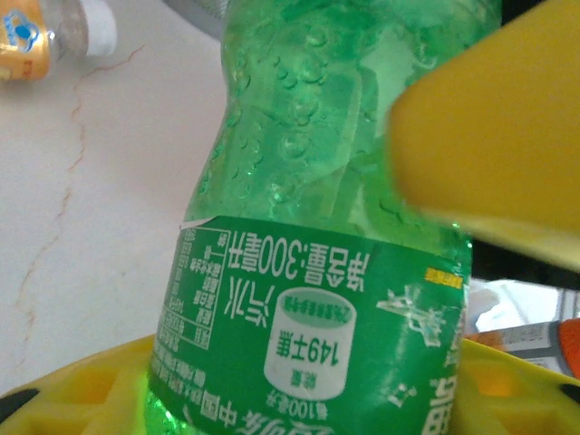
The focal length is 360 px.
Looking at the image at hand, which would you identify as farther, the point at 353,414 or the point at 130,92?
the point at 130,92

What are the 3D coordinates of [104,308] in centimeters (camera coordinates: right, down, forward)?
(-9.3, 4.6, 17.8)

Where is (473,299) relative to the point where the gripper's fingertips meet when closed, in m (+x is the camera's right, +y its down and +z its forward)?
(0.197, 0.055, 0.291)

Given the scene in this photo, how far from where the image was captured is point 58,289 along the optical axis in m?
0.169

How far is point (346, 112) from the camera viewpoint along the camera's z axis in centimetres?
6.0

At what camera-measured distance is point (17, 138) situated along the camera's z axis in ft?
0.608

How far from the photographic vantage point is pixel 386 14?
62mm

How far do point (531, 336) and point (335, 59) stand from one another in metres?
0.305

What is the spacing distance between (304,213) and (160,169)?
19.4 cm

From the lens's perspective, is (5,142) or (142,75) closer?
(5,142)

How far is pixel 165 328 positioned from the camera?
0.064 meters

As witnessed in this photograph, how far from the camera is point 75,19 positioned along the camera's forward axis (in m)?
0.186

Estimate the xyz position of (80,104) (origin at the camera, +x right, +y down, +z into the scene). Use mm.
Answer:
(-127, -68, 213)

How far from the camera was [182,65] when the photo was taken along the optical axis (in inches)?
10.78

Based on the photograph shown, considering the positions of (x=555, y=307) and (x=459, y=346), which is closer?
(x=459, y=346)

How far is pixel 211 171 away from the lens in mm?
67

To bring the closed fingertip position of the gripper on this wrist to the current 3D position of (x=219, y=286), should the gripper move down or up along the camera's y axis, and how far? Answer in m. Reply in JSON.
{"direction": "up", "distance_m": 0.024}

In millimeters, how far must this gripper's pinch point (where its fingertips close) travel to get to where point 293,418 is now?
43

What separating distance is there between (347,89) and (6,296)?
0.176 metres

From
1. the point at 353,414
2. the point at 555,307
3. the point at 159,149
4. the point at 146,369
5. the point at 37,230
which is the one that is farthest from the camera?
the point at 555,307

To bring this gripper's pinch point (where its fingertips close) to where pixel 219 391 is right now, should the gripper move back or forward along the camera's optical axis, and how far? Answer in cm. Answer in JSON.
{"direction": "back", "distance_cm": 4.0}

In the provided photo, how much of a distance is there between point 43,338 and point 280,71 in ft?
0.544

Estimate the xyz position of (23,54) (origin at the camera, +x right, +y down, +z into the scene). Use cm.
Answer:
(-12.7, -7.7, 16.7)

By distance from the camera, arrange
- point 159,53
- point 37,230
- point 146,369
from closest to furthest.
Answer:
1. point 146,369
2. point 37,230
3. point 159,53

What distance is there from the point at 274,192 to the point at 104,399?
5.3cm

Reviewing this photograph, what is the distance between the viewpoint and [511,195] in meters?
0.034

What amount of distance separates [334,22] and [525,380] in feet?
0.244
